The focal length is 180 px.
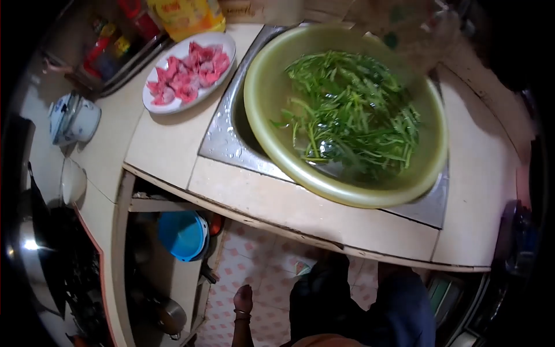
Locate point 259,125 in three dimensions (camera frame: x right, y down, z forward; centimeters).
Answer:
(-1.7, -7.7, 24.0)

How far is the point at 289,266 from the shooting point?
1.018 m

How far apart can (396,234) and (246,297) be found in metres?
0.501

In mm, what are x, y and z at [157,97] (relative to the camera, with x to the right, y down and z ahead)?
(-204, -148, 243)

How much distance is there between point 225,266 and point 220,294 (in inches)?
9.74

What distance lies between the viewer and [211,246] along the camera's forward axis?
1.062 meters

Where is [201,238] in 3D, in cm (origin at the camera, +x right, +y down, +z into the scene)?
(-32.0, 26.8, 73.7)

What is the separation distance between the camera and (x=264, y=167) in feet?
0.764

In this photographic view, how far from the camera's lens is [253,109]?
0.243 m

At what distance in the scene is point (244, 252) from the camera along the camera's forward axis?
1051 millimetres

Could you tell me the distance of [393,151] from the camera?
0.845 ft

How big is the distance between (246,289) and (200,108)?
1.836 ft

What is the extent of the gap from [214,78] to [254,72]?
6.7 centimetres

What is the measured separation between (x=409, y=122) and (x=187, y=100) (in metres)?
0.410

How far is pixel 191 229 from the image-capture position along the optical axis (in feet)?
2.720

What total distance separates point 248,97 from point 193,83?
0.099m

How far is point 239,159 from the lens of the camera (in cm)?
23.8

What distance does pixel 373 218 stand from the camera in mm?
204
